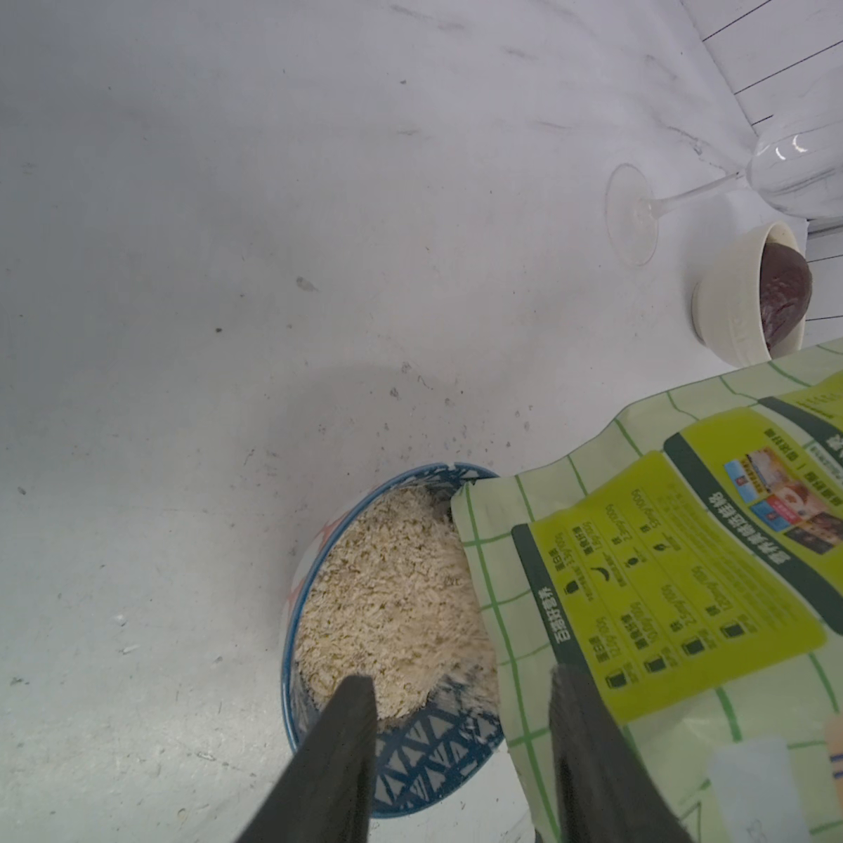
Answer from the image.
[request] How far off is the pouch at (770, 546) from the hand's fingertips? Use a full sentence.
[reply] The gap between the jaw tips and the pouch at (770, 546) is about 10.6 centimeters.
[request] How much left-right adjustment before the fingers are lined up with the breakfast bowl at (426, 760)? Use a full sentence.
[reply] Measured sideways from the fingers, the position of the breakfast bowl at (426, 760) is 0.4 centimeters to the left.
[request] The oats at (388, 598): left or right of the hand? Use a full sentence.
[reply] Relative to the gripper, the oats at (388, 598) are on the left.
[request] would 6.9 centimeters of forward travel leave the gripper short of the breakfast bowl at (426, 760)
[reply] No
